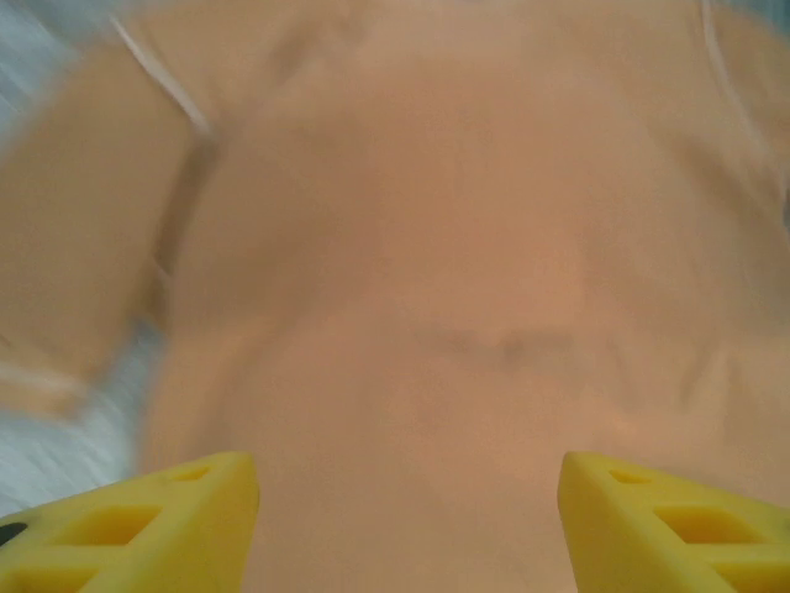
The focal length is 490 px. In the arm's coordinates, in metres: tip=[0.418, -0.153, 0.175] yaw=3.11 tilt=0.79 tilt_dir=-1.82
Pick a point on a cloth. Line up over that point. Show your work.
Cloth: pixel (475, 241)
Where the gripper would land: (341, 468)
Gap right in the picture: about 0.072 m
Gap up in the picture: about 0.123 m
Picture right, in the arm's axes = (cos(yaw), sin(yaw)) = (cos(3.11), sin(3.11)) = (-1.000, 0.032)
Picture up, in the arm's axes = (-sin(yaw), cos(yaw)) = (-0.032, -1.000)
Move = gap right * picture right + gap up * picture up = 0.072 * (-1.000, 0.032) + 0.123 * (-0.032, -1.000) = (-0.076, -0.121) m
New position = tip + move = (0.418, -0.153) + (-0.076, -0.121) = (0.342, -0.274) m
Distance to move = sqrt((-0.076)^2 + (-0.121)^2) = 0.143 m
Lined up to begin with (within 0.02 m)? 0.143 >= 0.02, so no
